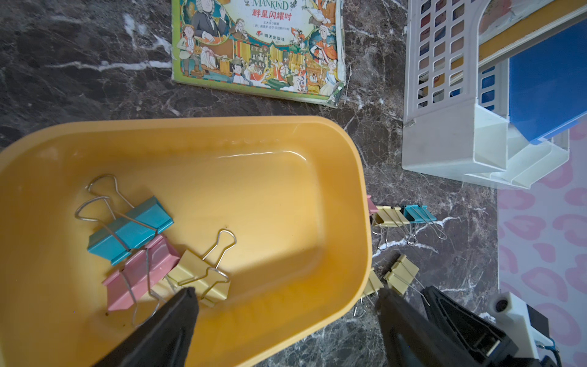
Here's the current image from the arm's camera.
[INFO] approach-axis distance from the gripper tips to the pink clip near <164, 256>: 5.5 cm.
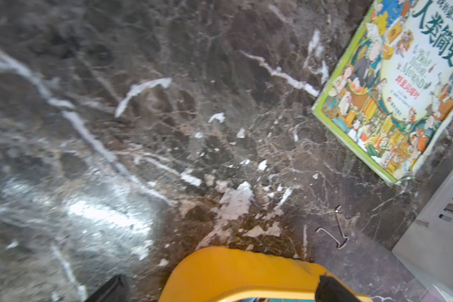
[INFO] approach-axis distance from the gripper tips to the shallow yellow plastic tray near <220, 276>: 3.6 cm.
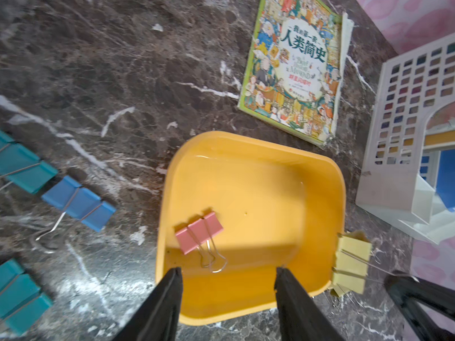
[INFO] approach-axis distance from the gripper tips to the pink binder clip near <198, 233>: 9.9 cm.
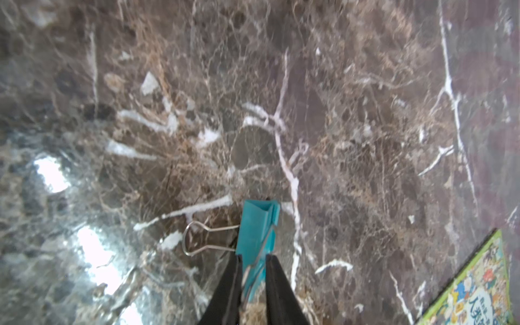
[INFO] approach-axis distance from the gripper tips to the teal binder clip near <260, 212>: 2.3 cm.
